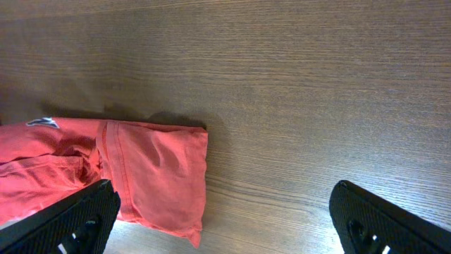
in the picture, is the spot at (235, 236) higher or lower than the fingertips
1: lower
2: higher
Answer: 1
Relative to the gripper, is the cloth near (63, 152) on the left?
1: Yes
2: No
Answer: 1
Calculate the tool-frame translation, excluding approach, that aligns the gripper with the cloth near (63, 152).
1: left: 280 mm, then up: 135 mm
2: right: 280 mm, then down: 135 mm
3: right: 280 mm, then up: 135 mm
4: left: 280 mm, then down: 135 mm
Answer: 4
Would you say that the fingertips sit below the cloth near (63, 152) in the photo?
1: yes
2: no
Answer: 1
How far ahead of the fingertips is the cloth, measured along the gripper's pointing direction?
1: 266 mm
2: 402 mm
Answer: 1
